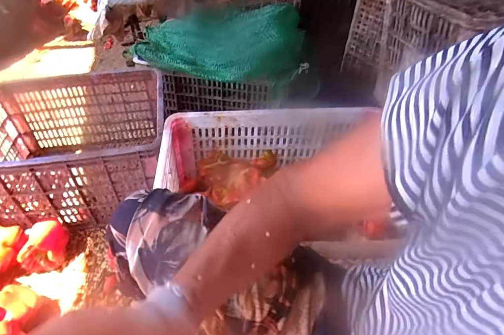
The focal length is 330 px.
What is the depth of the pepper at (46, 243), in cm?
82.8
